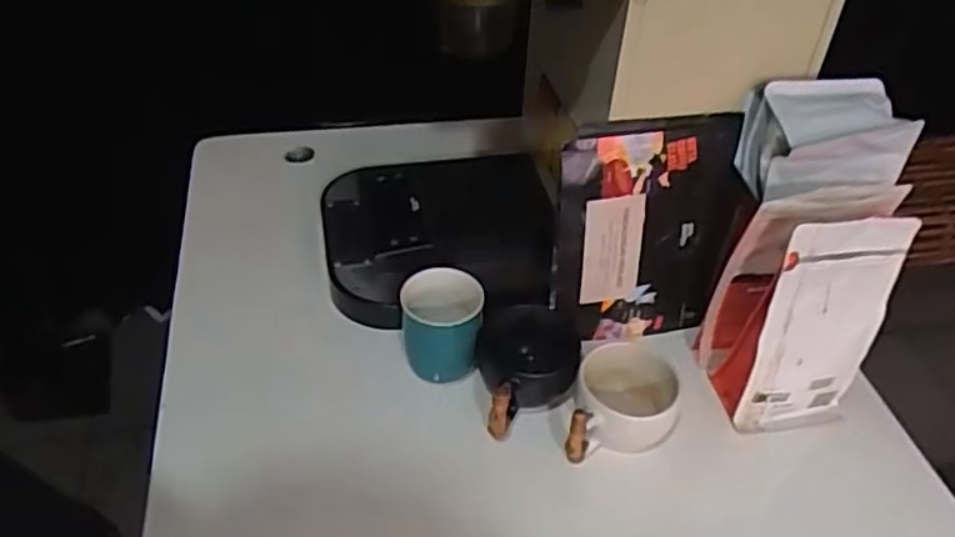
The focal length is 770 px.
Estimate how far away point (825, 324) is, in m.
0.55
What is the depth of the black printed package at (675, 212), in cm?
64.2
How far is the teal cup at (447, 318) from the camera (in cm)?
62.4
